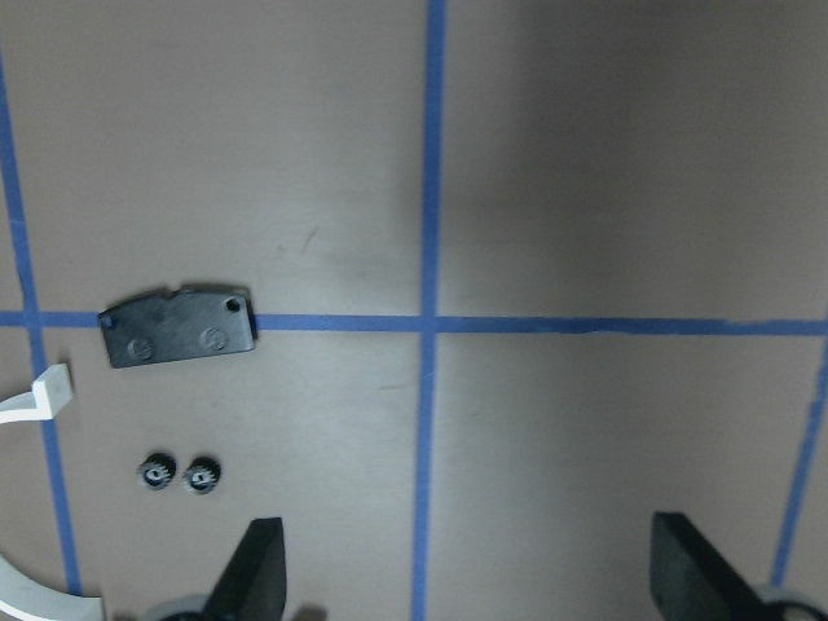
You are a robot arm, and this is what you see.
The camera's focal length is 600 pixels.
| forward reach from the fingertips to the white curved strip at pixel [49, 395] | 193 millimeters |
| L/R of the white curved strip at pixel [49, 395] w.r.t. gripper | Left |
